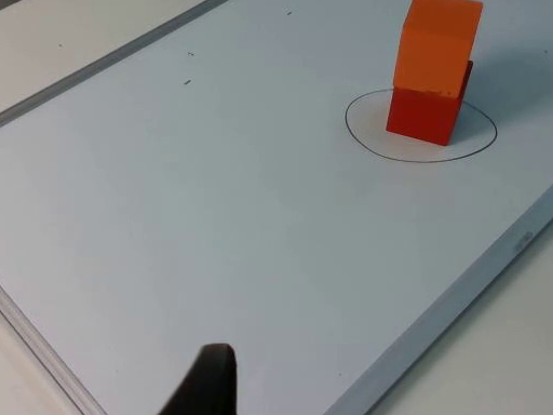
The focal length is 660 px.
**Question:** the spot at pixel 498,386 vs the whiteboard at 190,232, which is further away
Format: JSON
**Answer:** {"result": "whiteboard at 190,232"}

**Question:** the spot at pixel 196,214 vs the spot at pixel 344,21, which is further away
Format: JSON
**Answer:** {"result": "spot at pixel 344,21"}

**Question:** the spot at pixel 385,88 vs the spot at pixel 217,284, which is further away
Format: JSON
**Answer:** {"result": "spot at pixel 385,88"}

